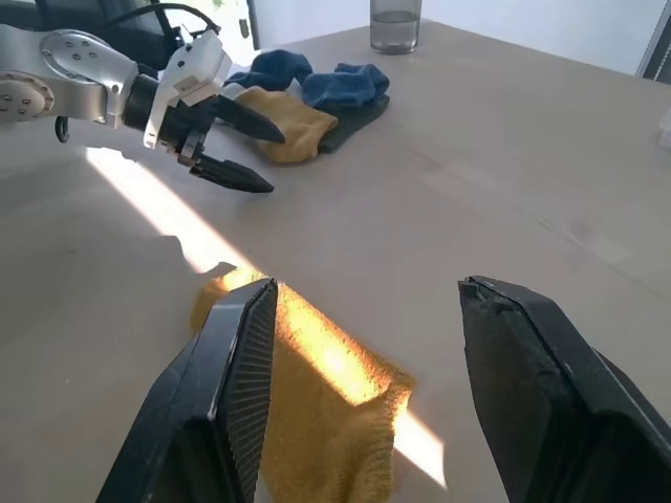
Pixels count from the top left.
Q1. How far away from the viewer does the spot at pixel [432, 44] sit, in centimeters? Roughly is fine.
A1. Roughly 71 cm

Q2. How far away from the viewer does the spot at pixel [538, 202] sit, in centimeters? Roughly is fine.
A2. Roughly 36 cm

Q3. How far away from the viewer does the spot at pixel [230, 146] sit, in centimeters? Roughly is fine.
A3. Roughly 46 cm

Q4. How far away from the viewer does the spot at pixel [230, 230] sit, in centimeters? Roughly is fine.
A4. Roughly 35 cm

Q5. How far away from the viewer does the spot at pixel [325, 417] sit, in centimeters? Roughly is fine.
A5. Roughly 21 cm

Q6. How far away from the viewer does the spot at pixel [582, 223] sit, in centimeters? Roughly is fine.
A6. Roughly 33 cm

